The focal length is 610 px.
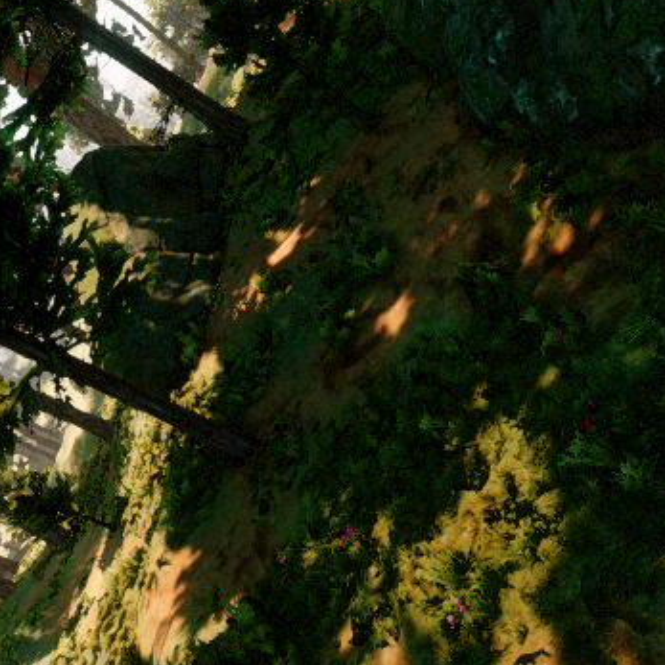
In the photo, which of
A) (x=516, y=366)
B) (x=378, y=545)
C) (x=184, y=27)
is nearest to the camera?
(x=516, y=366)

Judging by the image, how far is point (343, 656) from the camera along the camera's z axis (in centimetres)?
510

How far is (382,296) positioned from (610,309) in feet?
10.6

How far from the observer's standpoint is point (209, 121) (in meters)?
12.7

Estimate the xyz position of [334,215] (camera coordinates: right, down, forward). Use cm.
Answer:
(-1, -174, 923)

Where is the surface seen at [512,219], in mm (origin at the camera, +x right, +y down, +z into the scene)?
(1708, -1087, 6158)

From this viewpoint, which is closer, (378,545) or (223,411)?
(378,545)

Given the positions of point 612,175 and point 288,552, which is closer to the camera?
point 612,175

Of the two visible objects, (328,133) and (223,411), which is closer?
(223,411)

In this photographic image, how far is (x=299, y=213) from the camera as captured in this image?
10154mm

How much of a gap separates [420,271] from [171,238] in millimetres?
6674

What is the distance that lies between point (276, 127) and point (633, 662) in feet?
26.1

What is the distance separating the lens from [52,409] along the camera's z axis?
21130 millimetres

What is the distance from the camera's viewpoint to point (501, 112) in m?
6.78

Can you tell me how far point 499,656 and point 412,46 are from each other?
8277 mm

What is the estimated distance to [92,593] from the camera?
15001mm

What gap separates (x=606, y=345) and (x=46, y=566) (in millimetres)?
21830

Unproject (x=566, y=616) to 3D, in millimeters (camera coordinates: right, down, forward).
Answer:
(1338, 1654, 3688)

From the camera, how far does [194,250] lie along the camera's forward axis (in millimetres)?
12309

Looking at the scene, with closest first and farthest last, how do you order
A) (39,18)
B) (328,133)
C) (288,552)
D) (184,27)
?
(288,552)
(328,133)
(39,18)
(184,27)

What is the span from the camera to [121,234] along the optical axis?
12.1 m

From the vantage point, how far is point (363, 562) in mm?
5418

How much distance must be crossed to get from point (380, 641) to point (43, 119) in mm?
11687
